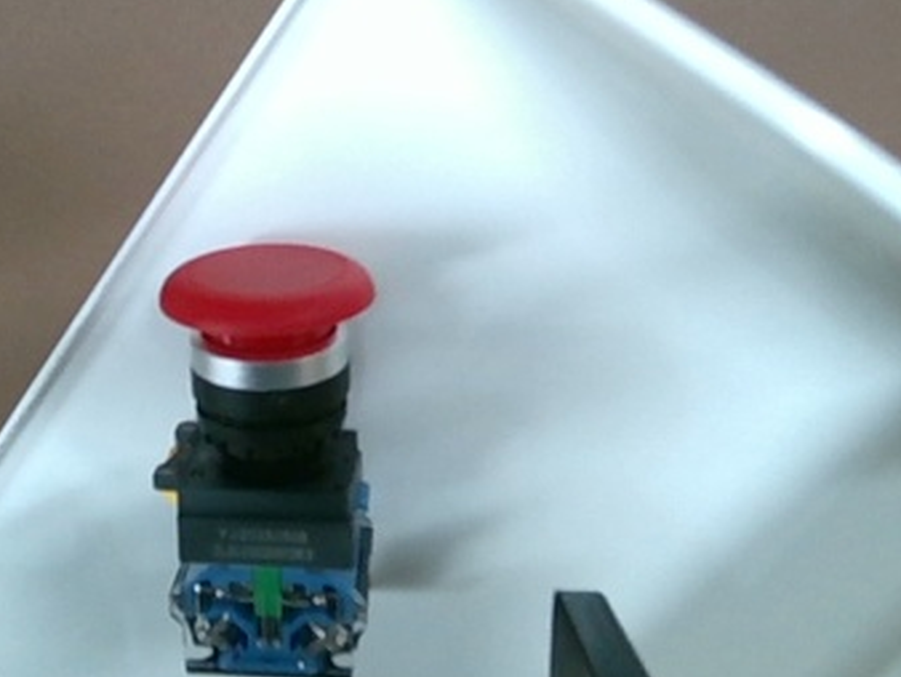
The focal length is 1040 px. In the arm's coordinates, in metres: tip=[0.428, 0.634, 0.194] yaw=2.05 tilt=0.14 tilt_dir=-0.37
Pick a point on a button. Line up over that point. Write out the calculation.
Button: at (265, 430)
Going straight down, the gripper lands at: (288, 532)
Offset right in the image ≈ -0.003 m
Offset up in the image ≈ 0.022 m
Image right, in the arm's axes = (cos(yaw), sin(yaw)) = (cos(2.05), sin(2.05)) = (-0.461, 0.887)
Image up, in the arm's axes = (-sin(yaw), cos(yaw)) = (-0.887, -0.461)
Move = offset right * image right + offset up * image up = -0.003 * (-0.461, 0.887) + 0.022 * (-0.887, -0.461) = (-0.018, -0.013) m
Target = tip + move = (0.428, 0.634) + (-0.018, -0.013) = (0.410, 0.621) m
Distance to move = sqrt((-0.018)^2 + (-0.013)^2) = 0.022 m
Lined up to begin with (within 0.02 m)? 0.022 >= 0.02, so no
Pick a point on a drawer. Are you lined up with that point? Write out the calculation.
Drawer: at (619, 403)
Going straight down, the gripper lands at: (288, 532)
Offset right in the image ≈ 0.066 m
Offset up in the image ≈ 0.013 m
Image right, in the arm's axes = (cos(yaw), sin(yaw)) = (cos(2.05), sin(2.05)) = (-0.461, 0.887)
Image up, in the arm's axes = (-sin(yaw), cos(yaw)) = (-0.887, -0.461)
Move = offset right * image right + offset up * image up = 0.066 * (-0.461, 0.887) + 0.013 * (-0.887, -0.461) = (-0.042, 0.053) m
Target = tip + move = (0.428, 0.634) + (-0.042, 0.053) = (0.386, 0.687) m
Distance to move = sqrt((-0.042)^2 + 0.053^2) = 0.068 m
Lined up (within 0.02 m)? 0.068 >= 0.02, so no
